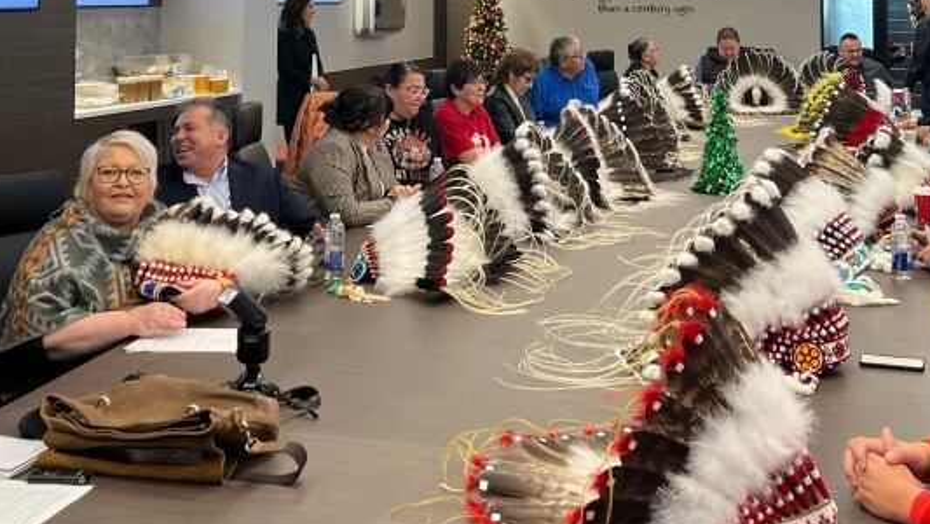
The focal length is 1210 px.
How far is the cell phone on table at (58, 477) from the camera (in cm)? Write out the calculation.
Opposite edges: (24, 476), (93, 480)
Physical size ≈ 11.2 cm
Size in pixels = sqrt((93 - 24)^2 + (480 - 476)^2) = 69 px
Depth = focal length * physical size / size in pixels = 1210 * 11.2 / 69 = 196.4 cm
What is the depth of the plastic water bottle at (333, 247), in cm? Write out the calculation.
Opposite edges: (334, 212), (334, 282)
Physical size ≈ 20.5 cm
Size in pixels = 282 - 212 = 70 px
Depth = focal length * physical size / size in pixels = 1210 * 20.5 / 70 = 354.4 cm
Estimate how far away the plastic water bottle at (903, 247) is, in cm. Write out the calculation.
Opposite edges: (902, 214), (902, 280)
Physical size ≈ 19.3 cm
Size in pixels = 280 - 214 = 66 px
Depth = focal length * physical size / size in pixels = 1210 * 19.3 / 66 = 353.8 cm
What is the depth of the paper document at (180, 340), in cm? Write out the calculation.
Opposite edges: (125, 346), (237, 346)
Physical size ≈ 25.8 cm
Size in pixels = 237 - 125 = 112 px
Depth = focal length * physical size / size in pixels = 1210 * 25.8 / 112 = 278.7 cm
